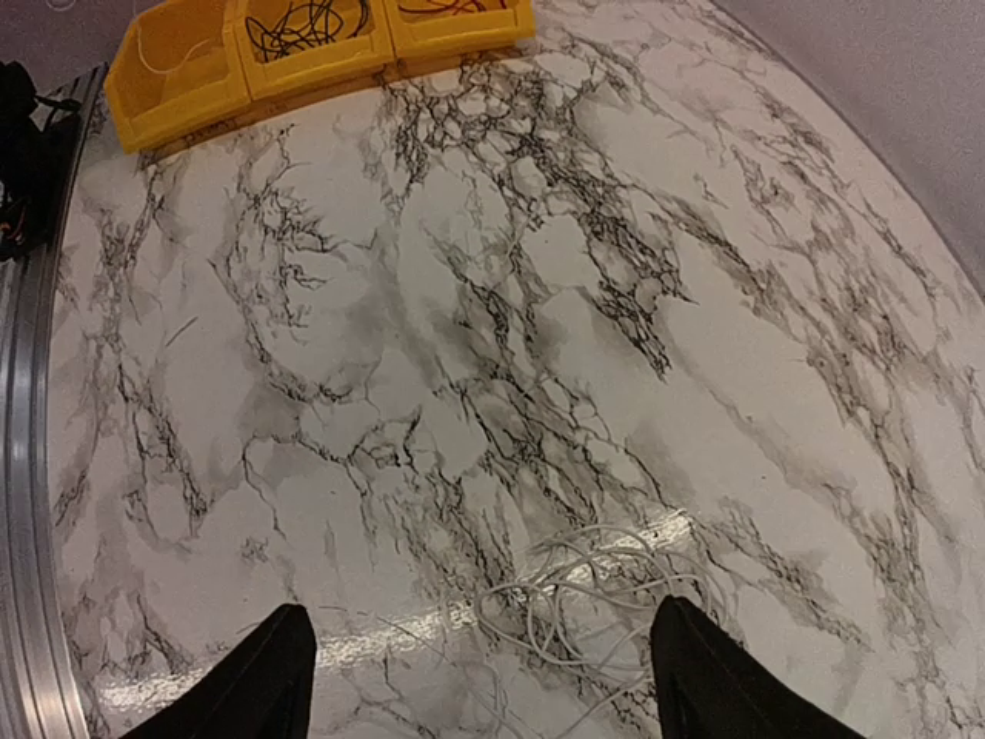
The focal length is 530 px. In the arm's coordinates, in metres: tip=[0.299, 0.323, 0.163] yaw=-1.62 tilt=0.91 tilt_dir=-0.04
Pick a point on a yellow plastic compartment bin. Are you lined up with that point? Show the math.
Yellow plastic compartment bin: at (200, 91)
Going straight down, the gripper lands at: (489, 620)
Gap right in the picture ≈ -0.222 m
Gap up in the picture ≈ 0.360 m
Picture right, in the arm's axes = (cos(yaw), sin(yaw)) = (cos(-1.62), sin(-1.62)) = (-0.049, -0.999)
Picture up, in the arm's axes = (-sin(yaw), cos(yaw)) = (0.999, -0.049)
Move = gap right · picture right + gap up · picture up = -0.222 · (-0.049, -0.999) + 0.360 · (0.999, -0.049) = (0.371, 0.204) m
Goal = tip + move = (0.299, 0.323) + (0.371, 0.204) = (0.670, 0.527) m
Length of the move = √(0.371² + 0.204²) = 0.423 m
Lined up (within 0.02 m)? 0.423 ≥ 0.02, so no
